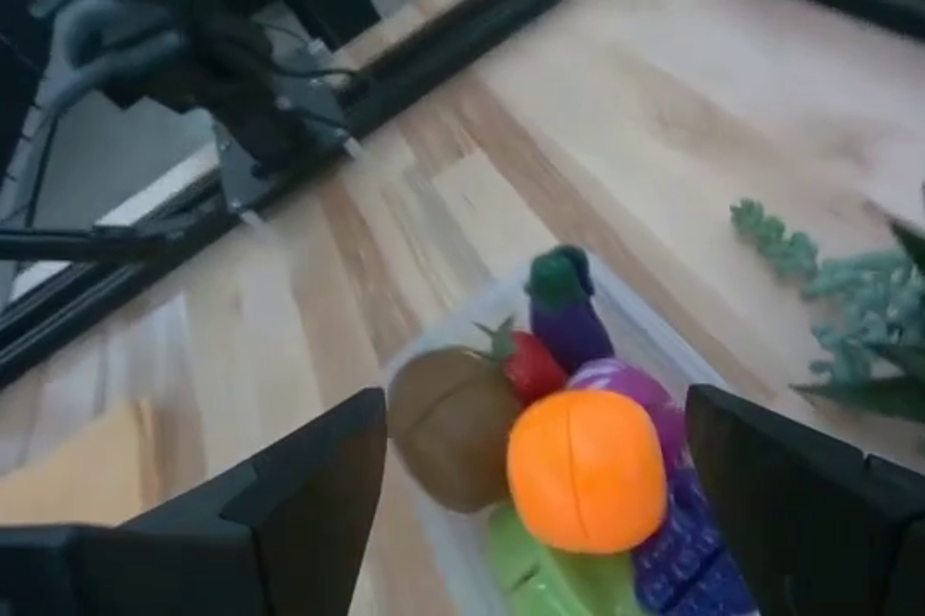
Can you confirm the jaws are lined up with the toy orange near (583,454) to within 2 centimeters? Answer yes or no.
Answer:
no
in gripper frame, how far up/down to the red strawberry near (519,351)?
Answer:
down by 4 centimeters
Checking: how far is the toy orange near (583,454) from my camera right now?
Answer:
17 centimeters
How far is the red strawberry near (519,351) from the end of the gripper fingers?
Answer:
13 centimeters
